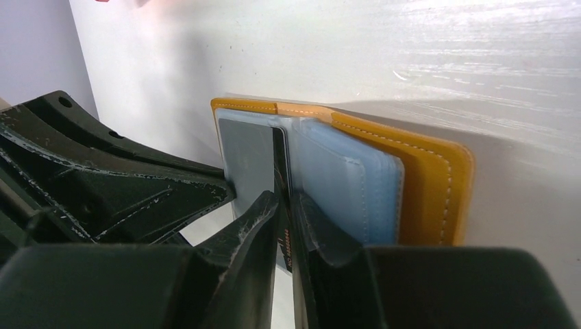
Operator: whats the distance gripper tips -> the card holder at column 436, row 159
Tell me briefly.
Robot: Distance is 0.078 m.
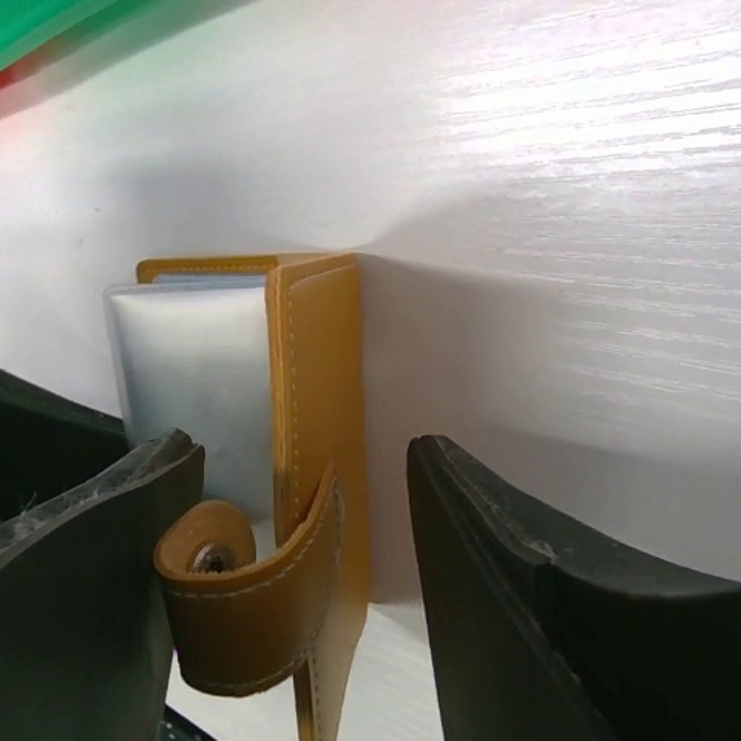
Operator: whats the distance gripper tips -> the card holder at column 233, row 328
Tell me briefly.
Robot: Distance is 0.033 m.
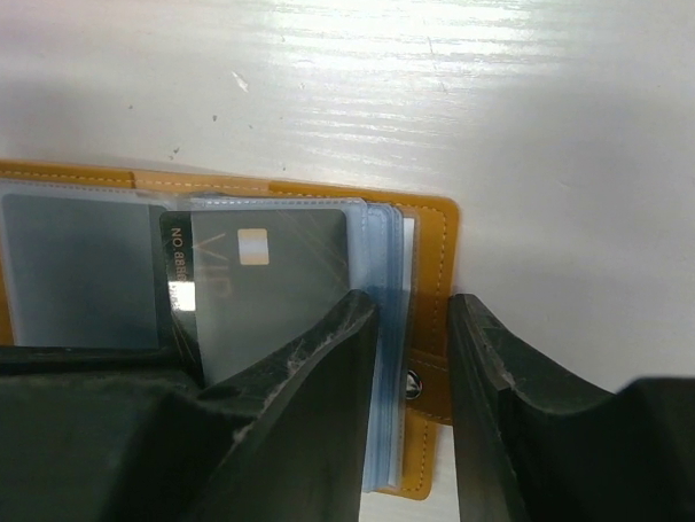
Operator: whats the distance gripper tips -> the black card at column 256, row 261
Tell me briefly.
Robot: Distance is 0.048 m.
